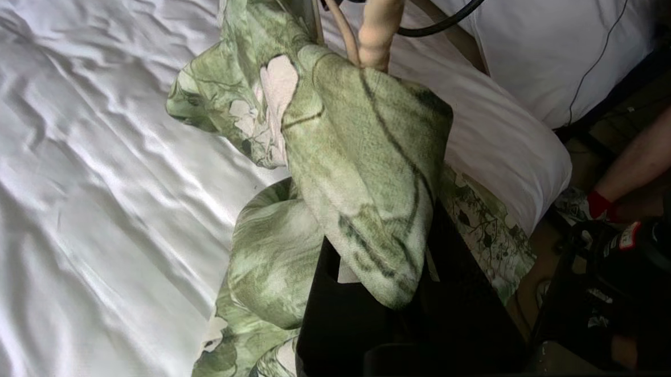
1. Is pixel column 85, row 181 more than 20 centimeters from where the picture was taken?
yes
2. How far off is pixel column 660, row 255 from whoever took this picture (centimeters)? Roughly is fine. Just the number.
40
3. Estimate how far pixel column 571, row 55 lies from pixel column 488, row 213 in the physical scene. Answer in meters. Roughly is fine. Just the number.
0.78
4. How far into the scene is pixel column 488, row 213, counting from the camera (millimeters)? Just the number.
495
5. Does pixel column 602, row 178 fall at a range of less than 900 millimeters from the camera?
no
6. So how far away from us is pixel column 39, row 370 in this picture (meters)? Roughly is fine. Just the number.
0.29
